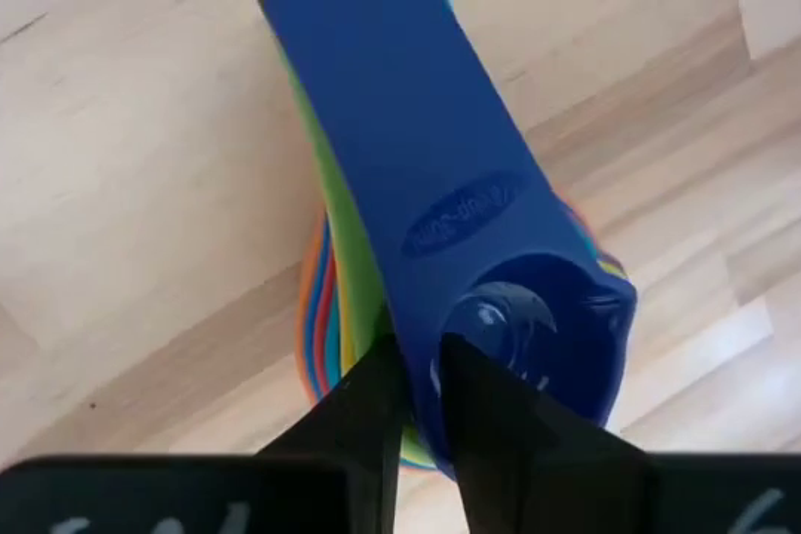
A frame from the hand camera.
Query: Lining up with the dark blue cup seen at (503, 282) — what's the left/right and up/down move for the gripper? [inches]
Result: Right by 0.7 in; up by 0.5 in
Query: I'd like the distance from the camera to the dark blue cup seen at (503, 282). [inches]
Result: 4.4 in
